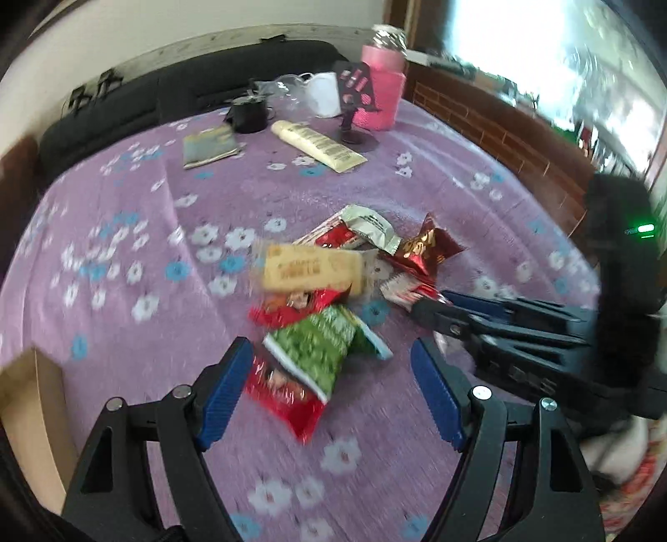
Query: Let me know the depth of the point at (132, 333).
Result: 14.6 cm
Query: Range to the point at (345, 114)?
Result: 31.3 cm
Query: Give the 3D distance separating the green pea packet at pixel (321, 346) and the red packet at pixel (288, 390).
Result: 3.1 cm
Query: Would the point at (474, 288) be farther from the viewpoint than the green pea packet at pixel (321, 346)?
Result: yes
